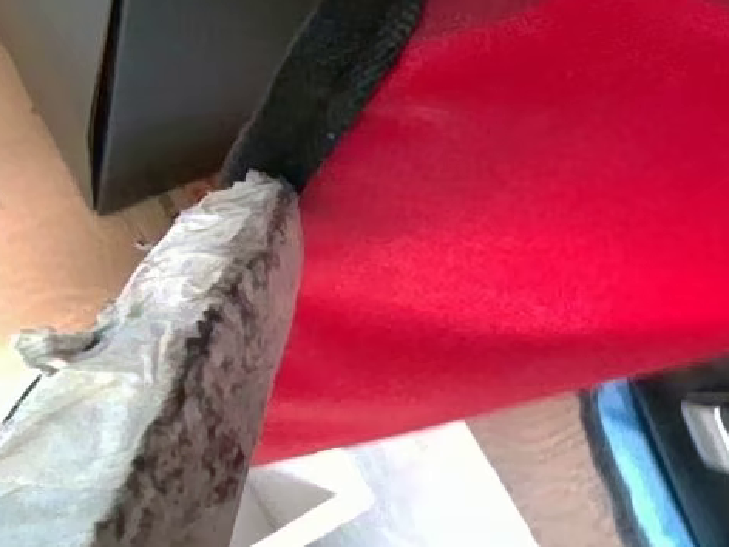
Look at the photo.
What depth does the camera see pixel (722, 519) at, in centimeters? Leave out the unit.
36.6
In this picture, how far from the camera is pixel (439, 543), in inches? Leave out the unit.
40.7
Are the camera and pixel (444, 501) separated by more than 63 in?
No.
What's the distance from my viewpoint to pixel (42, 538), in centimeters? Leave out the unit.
8.0
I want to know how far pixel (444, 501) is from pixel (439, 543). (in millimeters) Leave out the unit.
70
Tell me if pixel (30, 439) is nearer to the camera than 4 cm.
No.
